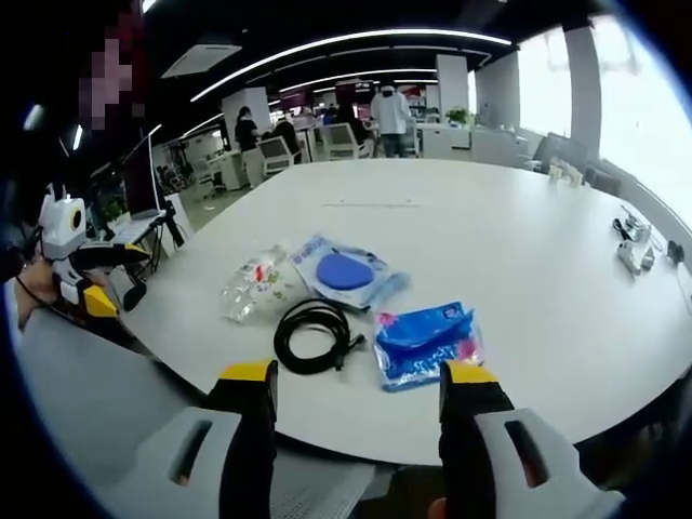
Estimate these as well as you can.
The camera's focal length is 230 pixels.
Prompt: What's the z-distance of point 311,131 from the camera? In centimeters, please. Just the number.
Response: 331.3

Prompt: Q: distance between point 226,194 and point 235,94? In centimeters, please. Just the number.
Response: 299.0

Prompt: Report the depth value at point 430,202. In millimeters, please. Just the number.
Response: 602

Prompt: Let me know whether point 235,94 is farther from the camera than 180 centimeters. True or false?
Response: true

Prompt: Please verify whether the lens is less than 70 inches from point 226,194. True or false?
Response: false

